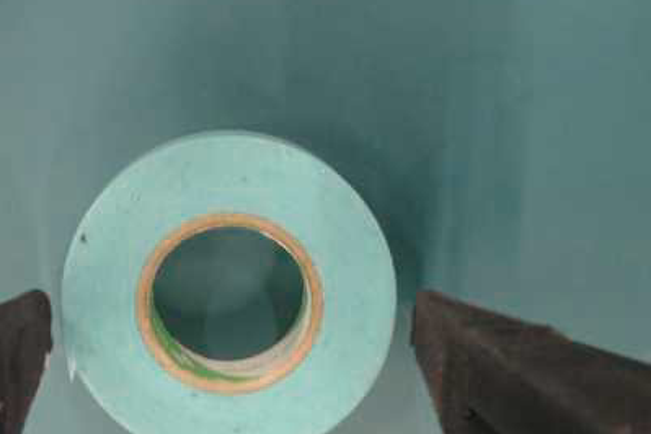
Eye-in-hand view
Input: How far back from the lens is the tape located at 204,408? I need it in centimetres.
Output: About 17.2 centimetres
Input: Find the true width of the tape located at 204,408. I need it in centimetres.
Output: About 5.3 centimetres
